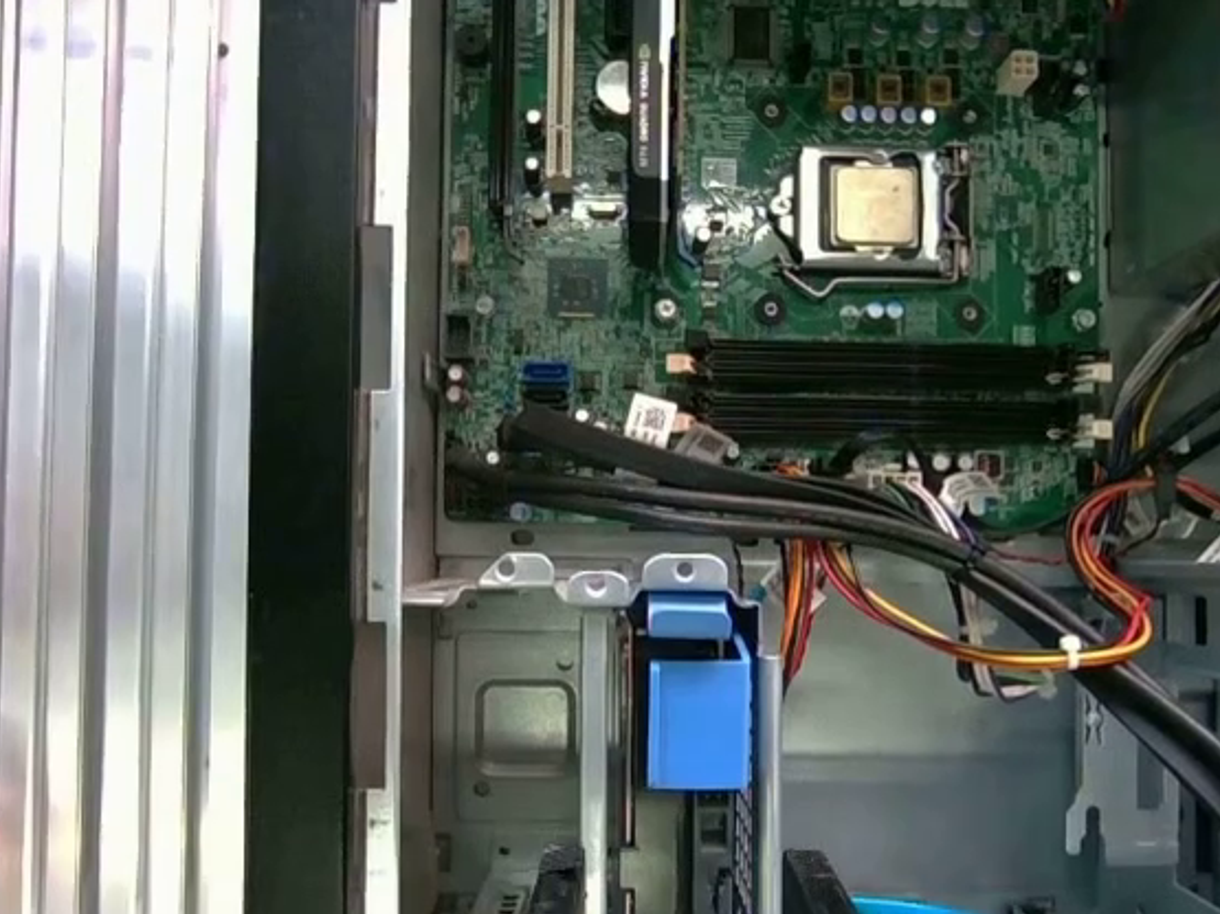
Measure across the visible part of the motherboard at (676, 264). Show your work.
Real size ≈ 24.4 cm
Edges: (445, 264), (1100, 264)
Apparent size = 1100 - 445 = 655 px
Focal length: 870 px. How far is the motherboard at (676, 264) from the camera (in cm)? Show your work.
Depth = focal length × real size / apparent size = 870 × 24.4 / 655 = 32.4 cm
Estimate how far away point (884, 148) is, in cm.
31.9
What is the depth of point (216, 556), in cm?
33.1
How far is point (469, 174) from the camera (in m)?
0.317
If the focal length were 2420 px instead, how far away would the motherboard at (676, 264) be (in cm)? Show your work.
Depth = focal length × real size / apparent size = 2420 × 24.4 / 655 = 90.1 cm
